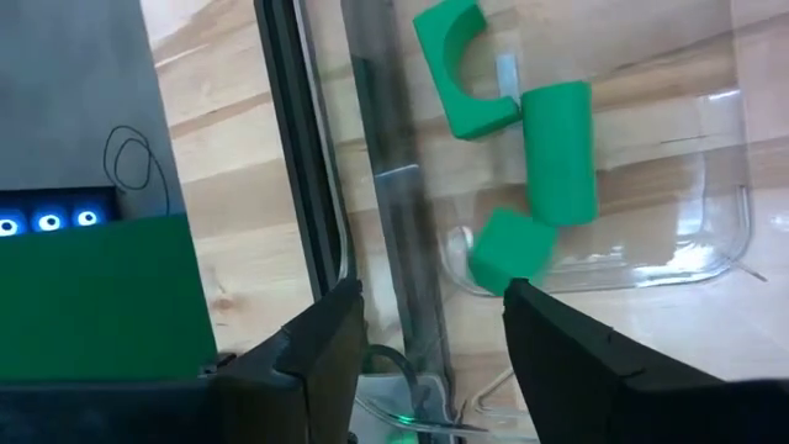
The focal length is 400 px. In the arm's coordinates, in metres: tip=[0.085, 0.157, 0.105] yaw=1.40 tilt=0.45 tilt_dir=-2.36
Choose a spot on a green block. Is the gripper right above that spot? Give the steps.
Green block: at (513, 244)
Spot straight below the gripper: (490, 247)
Gap right in the image ≈ 0.011 m
Gap up in the image ≈ 0.002 m
Image right, in the arm's axes = (cos(yaw), sin(yaw)) = (cos(1.40), sin(1.40)) = (0.170, 0.985)
Image up, in the arm's axes = (-sin(yaw), cos(yaw)) = (-0.985, 0.170)
Move = gap right × image right + gap up × image up = 0.011 × (0.170, 0.985) + 0.002 × (-0.985, 0.170) = (0.000, 0.011) m
New position = tip + move = (0.085, 0.157) + (0.000, 0.011) = (0.085, 0.168) m
Length of the move = √(0.000² + 0.011²) = 0.011 m
Lined up (within 0.02 m)? 0.011 < 0.02, so yes
